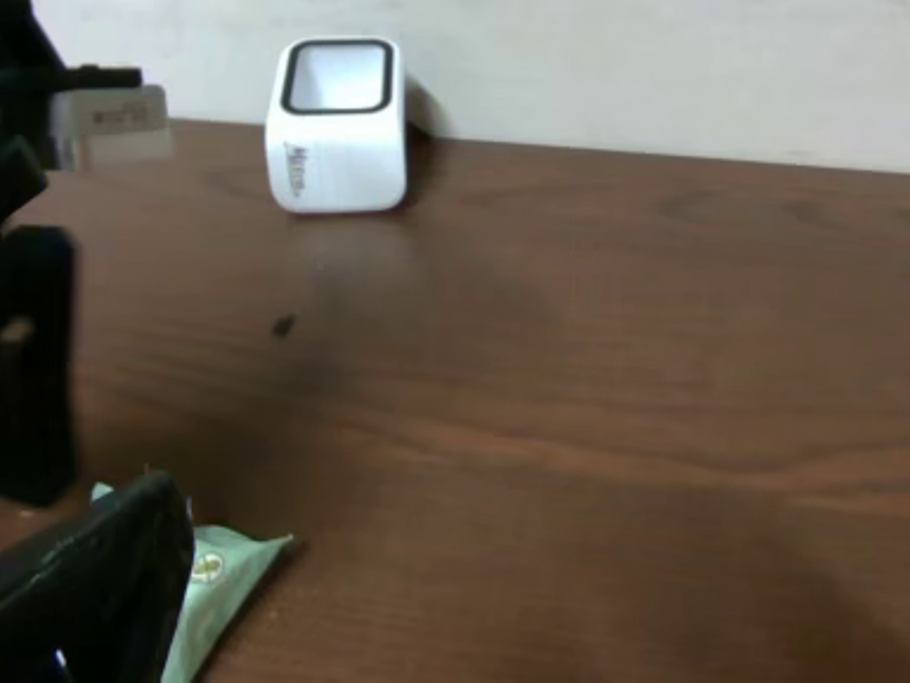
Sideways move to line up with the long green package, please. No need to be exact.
11 centimeters left or so.

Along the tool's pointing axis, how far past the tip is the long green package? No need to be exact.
Roughly 12 centimeters.

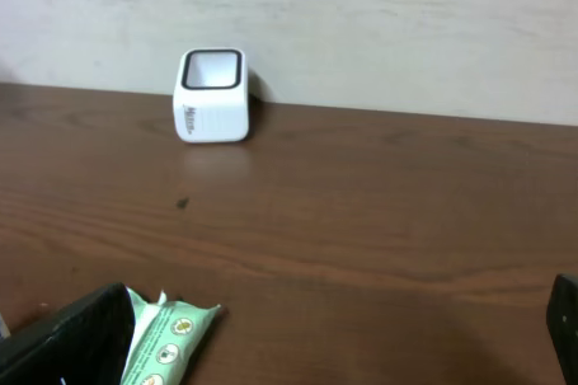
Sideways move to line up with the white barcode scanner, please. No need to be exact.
15 centimeters left or so.

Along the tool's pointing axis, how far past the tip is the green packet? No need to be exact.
Roughly 12 centimeters.

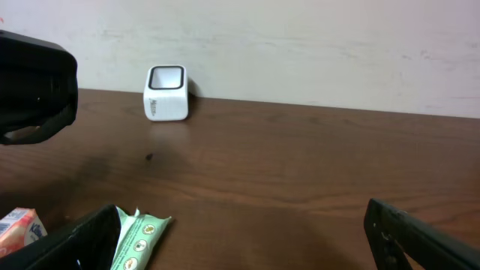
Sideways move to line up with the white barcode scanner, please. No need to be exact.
15 centimeters left or so.

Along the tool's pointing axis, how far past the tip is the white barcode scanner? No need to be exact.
Roughly 41 centimeters.

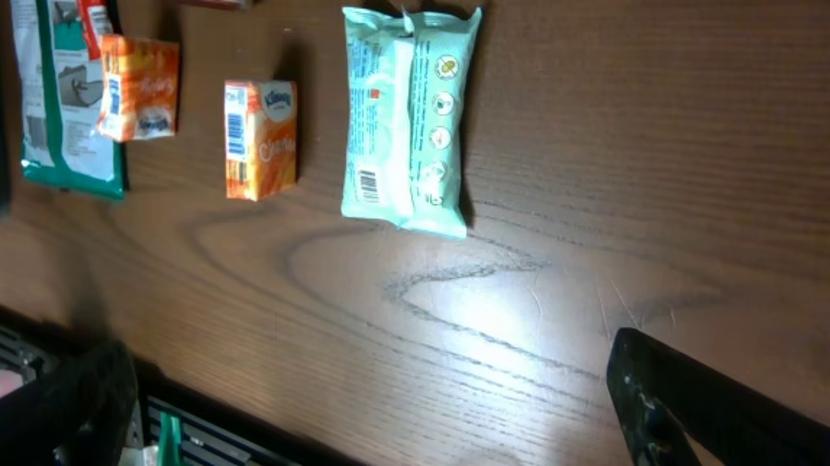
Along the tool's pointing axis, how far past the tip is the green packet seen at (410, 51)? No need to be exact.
Roughly 20 centimeters.

